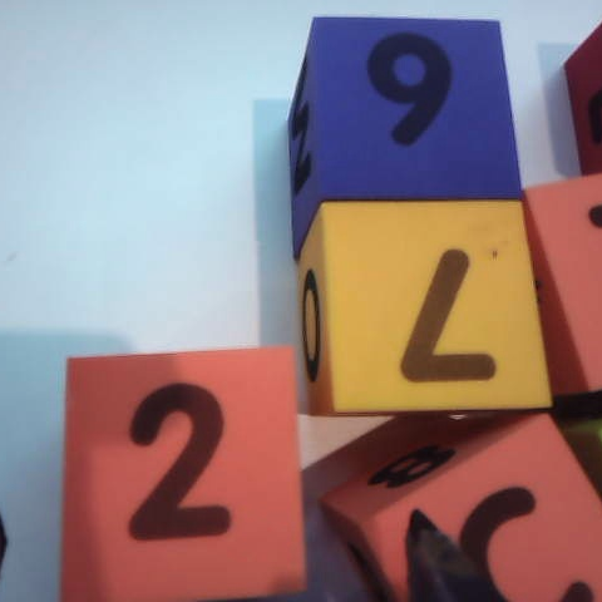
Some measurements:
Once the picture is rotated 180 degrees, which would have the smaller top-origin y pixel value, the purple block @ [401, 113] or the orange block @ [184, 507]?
The orange block.
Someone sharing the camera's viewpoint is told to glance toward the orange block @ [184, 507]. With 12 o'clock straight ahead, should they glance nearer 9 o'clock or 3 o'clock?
9 o'clock.
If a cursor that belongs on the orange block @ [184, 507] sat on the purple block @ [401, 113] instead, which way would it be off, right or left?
Right.
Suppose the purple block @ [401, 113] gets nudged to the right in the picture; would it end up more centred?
No.
